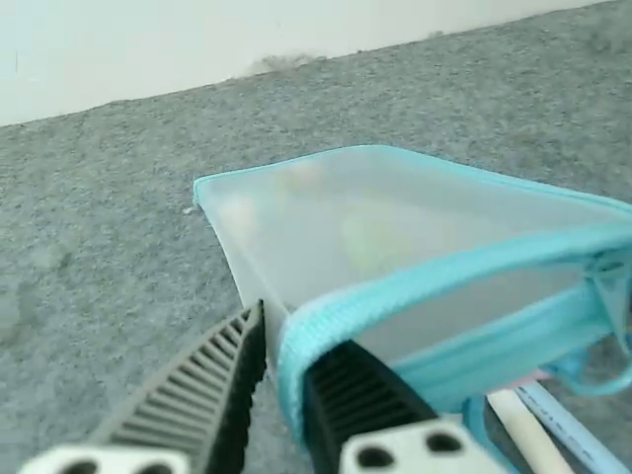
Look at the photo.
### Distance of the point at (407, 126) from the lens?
About 33.3 cm

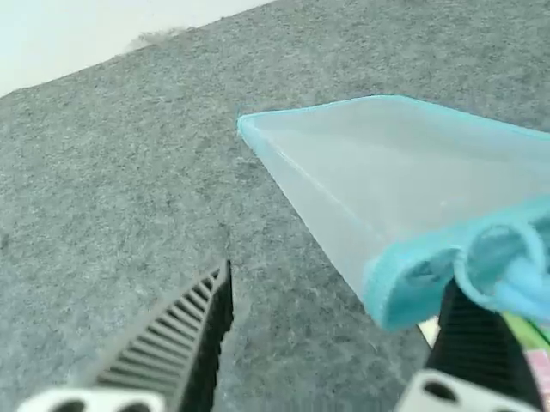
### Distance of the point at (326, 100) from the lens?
About 33.4 cm

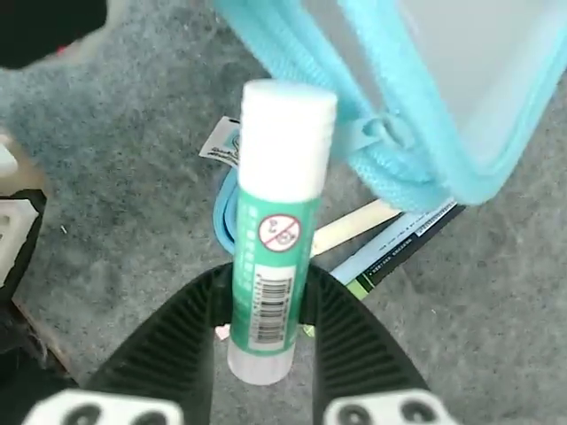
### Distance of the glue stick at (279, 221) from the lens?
About 9.9 cm

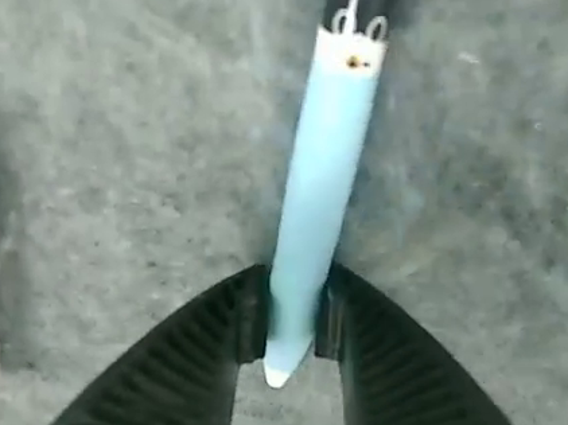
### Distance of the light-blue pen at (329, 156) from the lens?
About 9.7 cm

